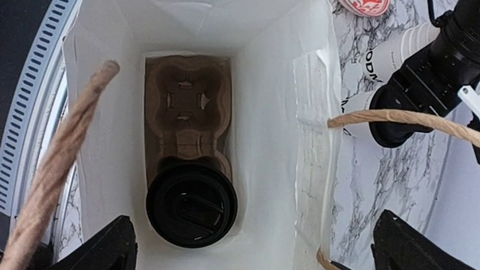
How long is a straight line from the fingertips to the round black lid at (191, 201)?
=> Approximately 17.4 centimetres.
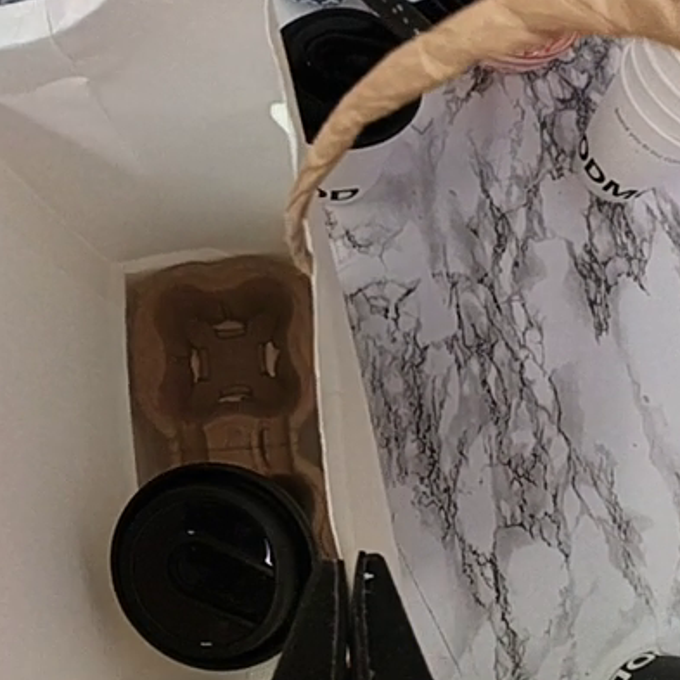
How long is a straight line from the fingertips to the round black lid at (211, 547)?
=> Approximately 14.2 centimetres.
